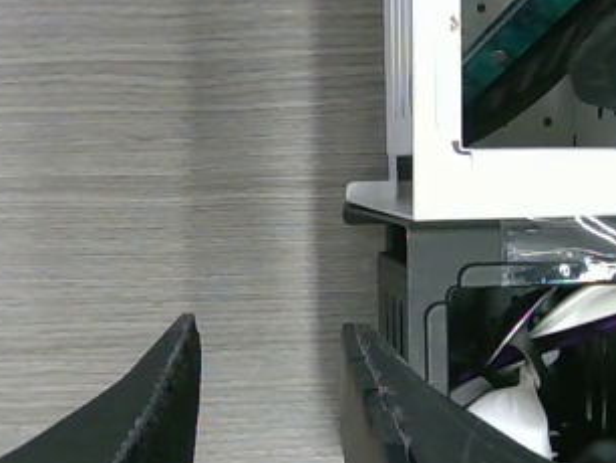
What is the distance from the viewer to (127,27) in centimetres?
31.4

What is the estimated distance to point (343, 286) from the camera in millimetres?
328

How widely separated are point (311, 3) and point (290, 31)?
1.4 cm

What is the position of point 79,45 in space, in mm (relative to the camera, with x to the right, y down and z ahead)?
(-91, -74, 313)

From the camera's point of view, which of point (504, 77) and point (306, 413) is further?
point (306, 413)

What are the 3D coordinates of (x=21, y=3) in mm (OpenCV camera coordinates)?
(-113, -90, 310)

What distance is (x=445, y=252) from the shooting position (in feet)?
0.66

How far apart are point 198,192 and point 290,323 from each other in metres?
0.07

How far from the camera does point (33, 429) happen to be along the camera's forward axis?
1.053ft

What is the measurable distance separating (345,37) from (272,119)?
0.04 metres

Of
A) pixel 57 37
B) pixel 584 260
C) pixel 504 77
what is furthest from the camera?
pixel 57 37

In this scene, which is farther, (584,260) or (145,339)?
(145,339)

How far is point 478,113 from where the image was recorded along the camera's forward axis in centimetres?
27.2

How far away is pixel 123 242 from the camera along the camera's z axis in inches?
12.57

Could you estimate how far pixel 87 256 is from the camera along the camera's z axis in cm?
31.8

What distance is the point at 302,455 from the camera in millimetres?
331

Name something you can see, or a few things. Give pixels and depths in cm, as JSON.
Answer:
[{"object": "white spoon", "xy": [526, 409], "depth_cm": 21.7}]

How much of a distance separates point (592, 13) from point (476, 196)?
0.08m
